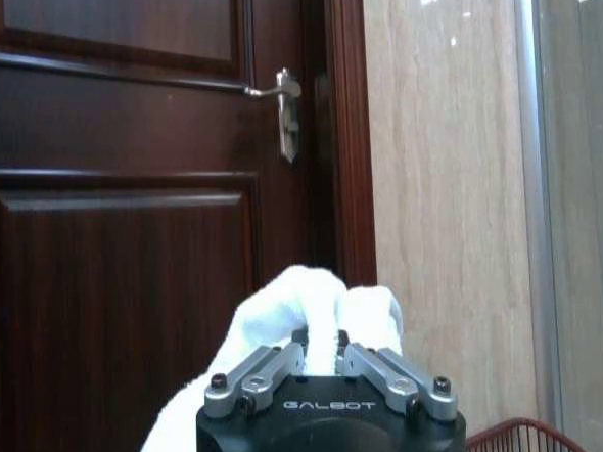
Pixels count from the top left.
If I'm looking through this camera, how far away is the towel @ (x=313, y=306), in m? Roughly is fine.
The camera is 0.21 meters from the towel @ (x=313, y=306).

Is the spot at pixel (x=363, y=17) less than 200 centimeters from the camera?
Yep.

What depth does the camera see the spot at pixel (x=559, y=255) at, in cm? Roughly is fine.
Roughly 80 centimeters.

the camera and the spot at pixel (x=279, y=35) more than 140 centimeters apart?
Nope.

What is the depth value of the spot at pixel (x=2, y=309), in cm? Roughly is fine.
Roughly 49 centimeters from the viewpoint.

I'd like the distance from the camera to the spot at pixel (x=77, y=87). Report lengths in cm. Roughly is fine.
I'd say 55 centimeters.

